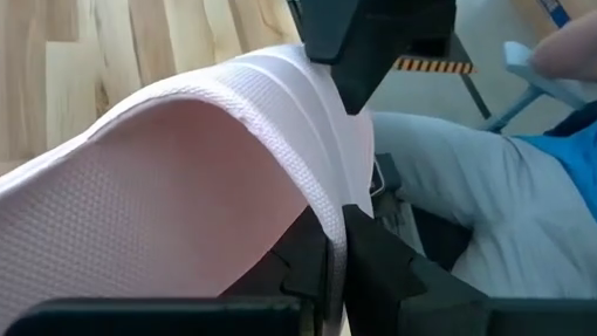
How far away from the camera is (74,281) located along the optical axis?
0.127 metres

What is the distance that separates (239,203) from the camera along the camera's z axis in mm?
156

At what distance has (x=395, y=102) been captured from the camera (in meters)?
1.870

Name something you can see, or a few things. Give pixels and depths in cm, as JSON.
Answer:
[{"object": "seated person", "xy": [560, 155], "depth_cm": 70.1}]

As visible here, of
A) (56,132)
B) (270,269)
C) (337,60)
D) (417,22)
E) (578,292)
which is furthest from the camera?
(578,292)

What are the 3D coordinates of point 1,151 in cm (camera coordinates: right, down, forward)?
(-27.6, -1.5, 35.2)

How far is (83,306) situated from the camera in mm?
36

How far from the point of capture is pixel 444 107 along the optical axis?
197.4cm

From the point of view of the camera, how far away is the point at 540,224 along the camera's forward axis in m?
0.605

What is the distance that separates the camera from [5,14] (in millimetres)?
416

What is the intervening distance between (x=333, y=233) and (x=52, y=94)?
16.32 inches

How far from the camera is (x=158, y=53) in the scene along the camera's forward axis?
46.2 centimetres

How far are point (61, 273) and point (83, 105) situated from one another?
328 mm

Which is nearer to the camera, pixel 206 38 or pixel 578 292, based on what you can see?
pixel 206 38

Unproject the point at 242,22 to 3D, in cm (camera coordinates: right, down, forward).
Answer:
(-7.9, -20.8, 53.7)

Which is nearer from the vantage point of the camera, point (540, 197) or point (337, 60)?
point (337, 60)

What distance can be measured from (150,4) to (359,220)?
0.508 metres

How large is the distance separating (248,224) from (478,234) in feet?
1.979
